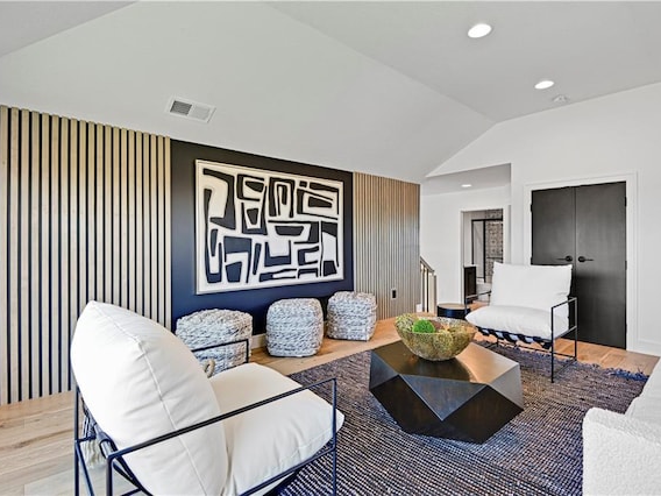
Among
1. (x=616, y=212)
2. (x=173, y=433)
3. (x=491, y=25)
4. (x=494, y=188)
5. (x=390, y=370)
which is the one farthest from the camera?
(x=494, y=188)

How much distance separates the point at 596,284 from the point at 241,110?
4.38 meters

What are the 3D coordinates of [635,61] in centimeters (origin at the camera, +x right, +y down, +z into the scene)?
(272, -166, 324)

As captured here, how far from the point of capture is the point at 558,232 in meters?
4.56

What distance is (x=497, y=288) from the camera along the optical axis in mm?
4012

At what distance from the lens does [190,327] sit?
11.0 ft

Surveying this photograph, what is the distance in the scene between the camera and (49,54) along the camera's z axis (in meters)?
2.51

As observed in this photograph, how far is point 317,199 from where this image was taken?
4817mm

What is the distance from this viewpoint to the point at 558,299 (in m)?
3.54

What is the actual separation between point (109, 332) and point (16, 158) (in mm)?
2426

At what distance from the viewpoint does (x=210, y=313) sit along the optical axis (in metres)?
3.58

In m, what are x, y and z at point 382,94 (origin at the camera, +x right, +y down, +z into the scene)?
(0.55, -1.60, 3.87)

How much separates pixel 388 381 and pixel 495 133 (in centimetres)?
420

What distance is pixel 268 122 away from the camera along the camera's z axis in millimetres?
3775

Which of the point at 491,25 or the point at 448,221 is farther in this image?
the point at 448,221

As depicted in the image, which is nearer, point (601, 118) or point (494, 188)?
point (601, 118)

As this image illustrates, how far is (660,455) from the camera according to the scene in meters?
1.01

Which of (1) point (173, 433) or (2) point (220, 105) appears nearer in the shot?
(1) point (173, 433)

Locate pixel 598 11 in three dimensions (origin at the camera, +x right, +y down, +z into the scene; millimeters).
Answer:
(1833, -1617, 2494)

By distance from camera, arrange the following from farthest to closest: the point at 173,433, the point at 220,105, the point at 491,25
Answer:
the point at 220,105, the point at 491,25, the point at 173,433

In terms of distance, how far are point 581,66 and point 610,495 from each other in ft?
12.0

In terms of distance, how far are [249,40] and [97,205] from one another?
1.86m

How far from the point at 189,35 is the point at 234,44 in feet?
1.06
